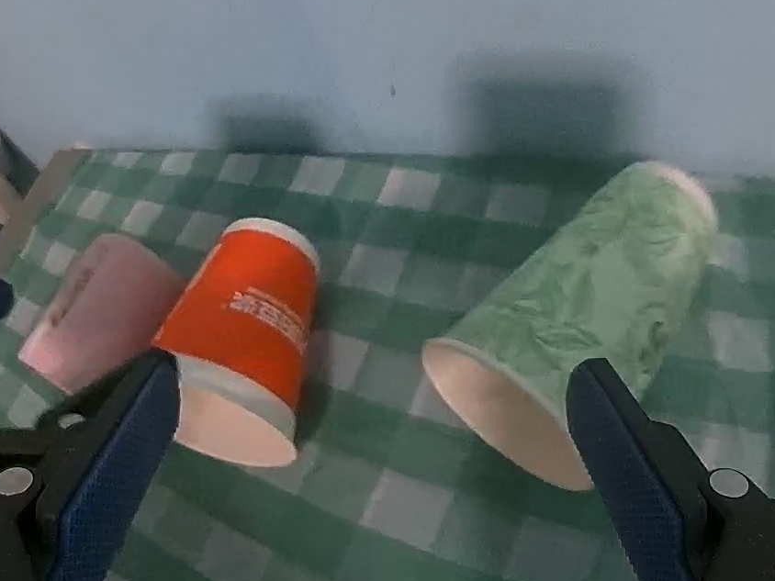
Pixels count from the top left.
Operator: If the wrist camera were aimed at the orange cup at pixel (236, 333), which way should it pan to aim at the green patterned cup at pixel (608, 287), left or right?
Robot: right
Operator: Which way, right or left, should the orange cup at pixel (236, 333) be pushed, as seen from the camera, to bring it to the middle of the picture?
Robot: right
